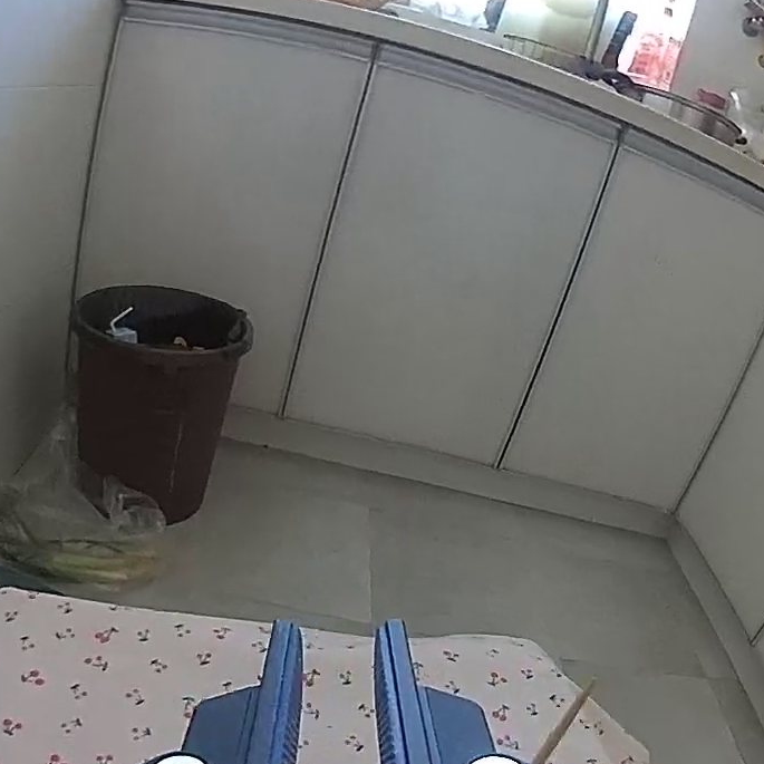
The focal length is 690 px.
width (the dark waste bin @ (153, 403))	21.2 centimetres.
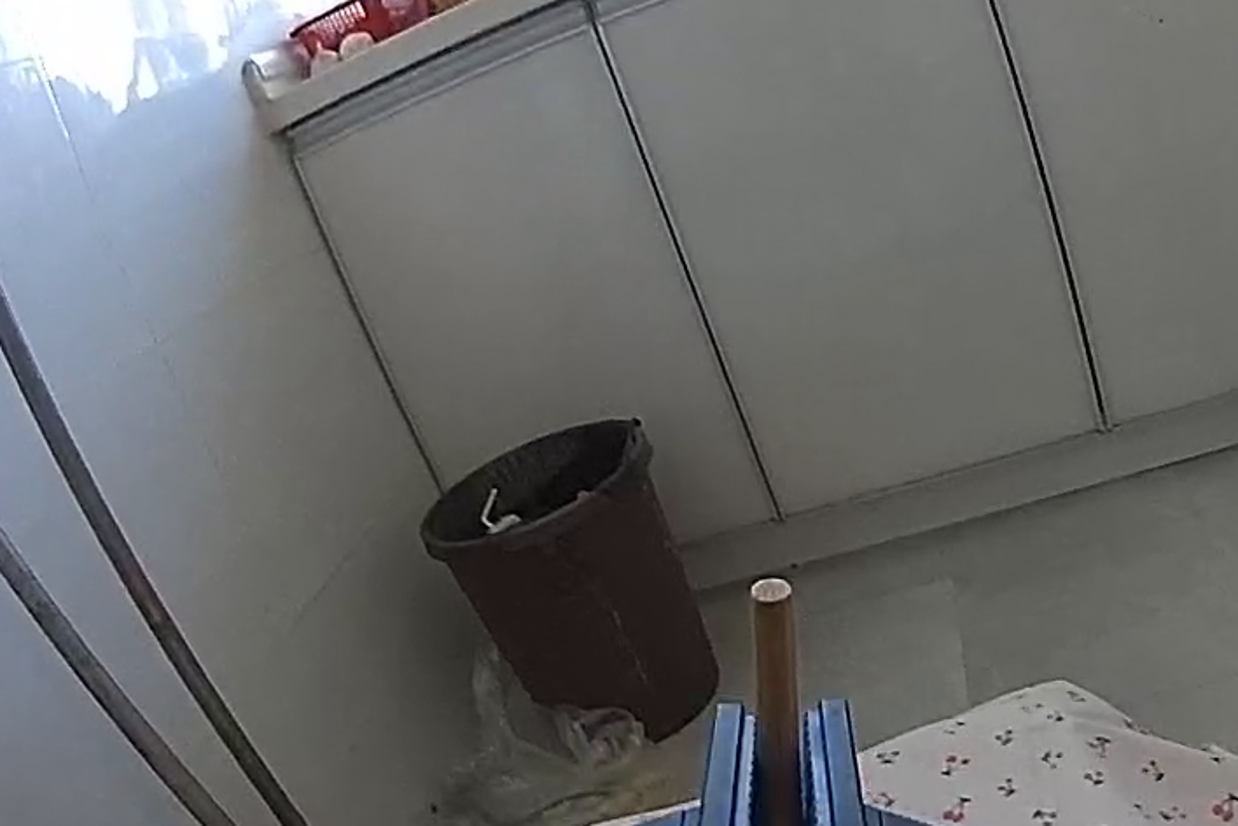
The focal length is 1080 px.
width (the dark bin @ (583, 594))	21.3 centimetres.
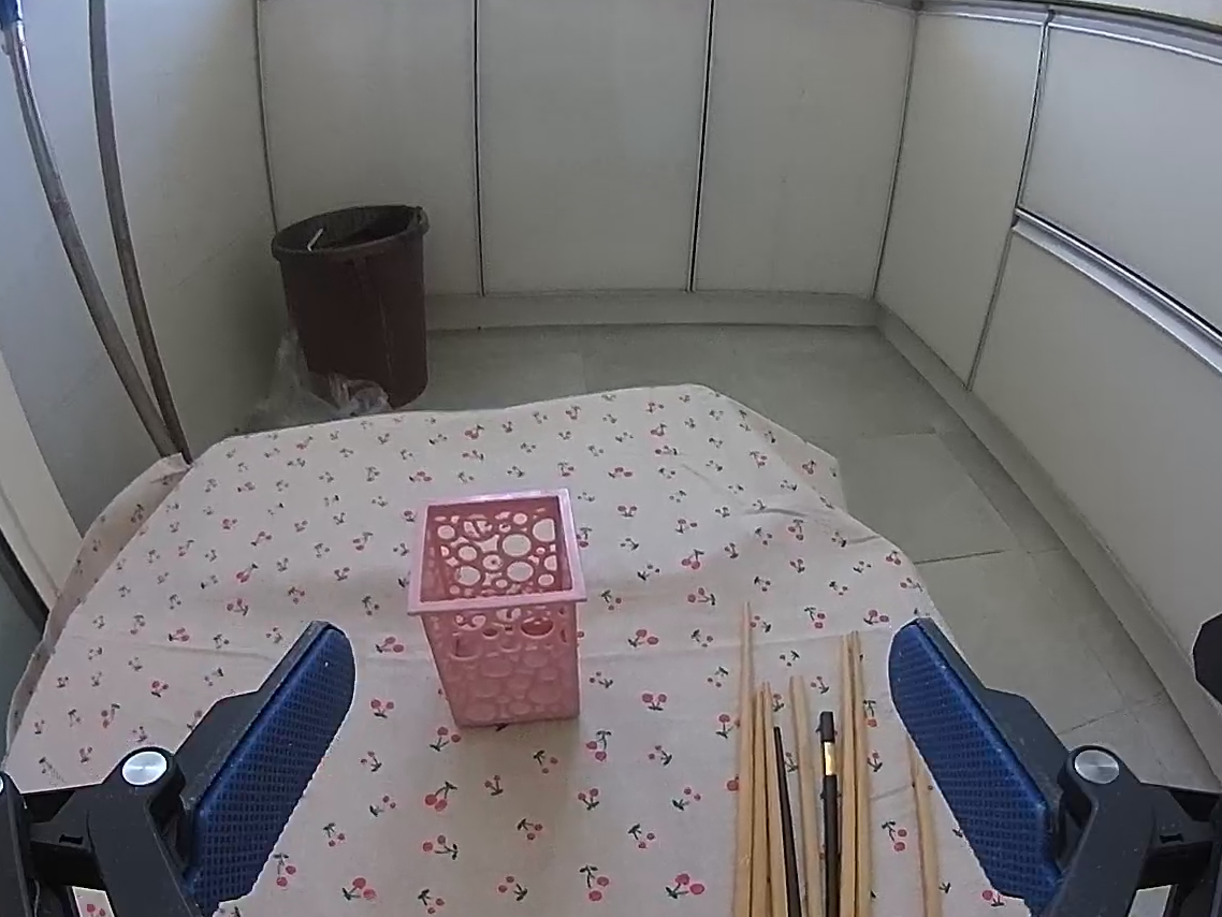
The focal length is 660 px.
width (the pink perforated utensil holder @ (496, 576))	6.7 centimetres.
